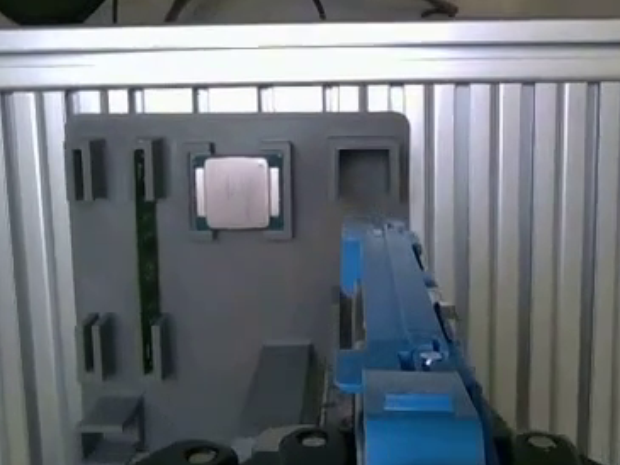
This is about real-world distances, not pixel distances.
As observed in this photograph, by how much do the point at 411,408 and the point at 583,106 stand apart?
34.4 cm

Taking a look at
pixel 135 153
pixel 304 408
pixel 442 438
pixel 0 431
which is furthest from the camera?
pixel 0 431

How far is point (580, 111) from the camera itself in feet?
1.32

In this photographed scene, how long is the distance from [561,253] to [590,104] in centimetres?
9.5

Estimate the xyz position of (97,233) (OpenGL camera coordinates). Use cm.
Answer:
(-12.8, 0.0, -41.4)

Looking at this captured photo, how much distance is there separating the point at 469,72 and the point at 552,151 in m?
0.07

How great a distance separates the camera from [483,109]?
1.330 ft

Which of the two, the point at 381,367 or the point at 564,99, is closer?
the point at 381,367

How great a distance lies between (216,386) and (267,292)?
68mm

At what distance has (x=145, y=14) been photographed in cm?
116.8

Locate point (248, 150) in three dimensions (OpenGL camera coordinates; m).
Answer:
(-0.037, 0.050, -0.407)

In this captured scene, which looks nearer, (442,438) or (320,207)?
(442,438)

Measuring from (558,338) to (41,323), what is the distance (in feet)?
1.07

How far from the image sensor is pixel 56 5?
1.13m

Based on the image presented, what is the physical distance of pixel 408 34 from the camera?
39.6 centimetres

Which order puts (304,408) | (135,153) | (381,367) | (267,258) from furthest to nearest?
(267,258) > (135,153) > (304,408) > (381,367)

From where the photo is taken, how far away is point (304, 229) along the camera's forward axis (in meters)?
0.41

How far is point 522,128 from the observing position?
40.9cm

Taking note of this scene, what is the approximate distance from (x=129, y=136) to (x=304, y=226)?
0.12 metres

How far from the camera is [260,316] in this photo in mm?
422

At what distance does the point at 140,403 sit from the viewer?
42.6 cm

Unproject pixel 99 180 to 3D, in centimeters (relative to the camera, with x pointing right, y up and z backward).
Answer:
(-12.4, 3.1, -40.2)

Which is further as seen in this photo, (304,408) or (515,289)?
(515,289)
